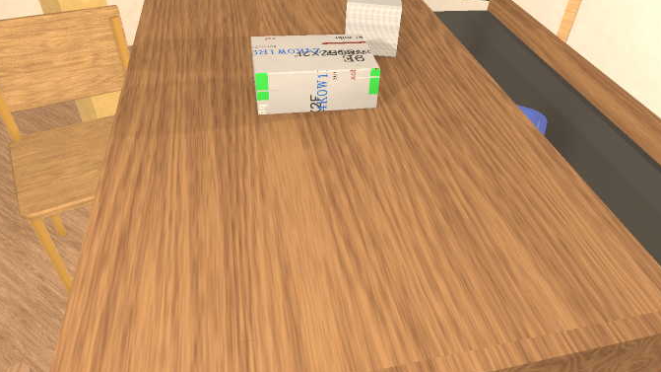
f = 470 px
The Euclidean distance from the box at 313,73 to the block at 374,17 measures 10.7 centimeters.
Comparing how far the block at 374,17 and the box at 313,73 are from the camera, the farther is the block.
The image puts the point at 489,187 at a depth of 29.2 centimeters.
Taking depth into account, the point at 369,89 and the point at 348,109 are 2.2 centimeters apart.
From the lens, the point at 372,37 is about 40.7 centimeters away.
